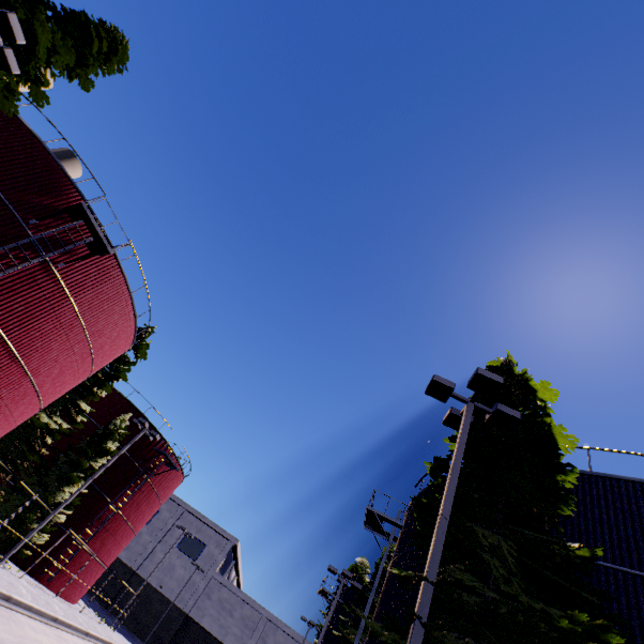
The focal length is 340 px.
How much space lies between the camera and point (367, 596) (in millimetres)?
22896

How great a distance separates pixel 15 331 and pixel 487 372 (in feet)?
62.5

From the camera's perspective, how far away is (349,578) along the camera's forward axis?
2171 centimetres

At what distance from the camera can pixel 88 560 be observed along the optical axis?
2648 cm

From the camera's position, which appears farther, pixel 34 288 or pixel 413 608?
pixel 34 288

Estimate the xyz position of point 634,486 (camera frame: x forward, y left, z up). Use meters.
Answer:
(11.00, -10.02, -5.30)

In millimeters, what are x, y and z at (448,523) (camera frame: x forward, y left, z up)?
(7109, -2651, -4250)

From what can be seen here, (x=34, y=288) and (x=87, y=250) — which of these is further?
(x=87, y=250)

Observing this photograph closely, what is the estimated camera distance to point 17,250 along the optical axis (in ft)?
48.4

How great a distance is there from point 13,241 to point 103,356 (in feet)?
27.8

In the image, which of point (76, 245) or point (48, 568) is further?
point (48, 568)

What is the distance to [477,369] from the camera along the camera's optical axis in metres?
9.02

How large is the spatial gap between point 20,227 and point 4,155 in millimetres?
3203

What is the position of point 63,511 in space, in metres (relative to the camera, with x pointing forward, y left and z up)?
(24.97, 19.41, -14.32)

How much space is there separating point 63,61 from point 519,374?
73.8 ft

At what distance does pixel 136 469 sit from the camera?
1157 inches

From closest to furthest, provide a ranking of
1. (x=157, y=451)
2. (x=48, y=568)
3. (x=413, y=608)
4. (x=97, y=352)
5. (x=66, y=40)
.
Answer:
(x=413, y=608) → (x=66, y=40) → (x=97, y=352) → (x=48, y=568) → (x=157, y=451)

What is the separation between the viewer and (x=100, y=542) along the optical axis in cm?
2711

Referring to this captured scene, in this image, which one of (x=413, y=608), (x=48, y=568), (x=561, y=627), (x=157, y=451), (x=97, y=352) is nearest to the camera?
(x=561, y=627)

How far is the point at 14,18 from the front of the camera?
1001cm

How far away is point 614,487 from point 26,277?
24.2 metres

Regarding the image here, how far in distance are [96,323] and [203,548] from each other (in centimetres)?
4962

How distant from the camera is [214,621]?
4626 cm
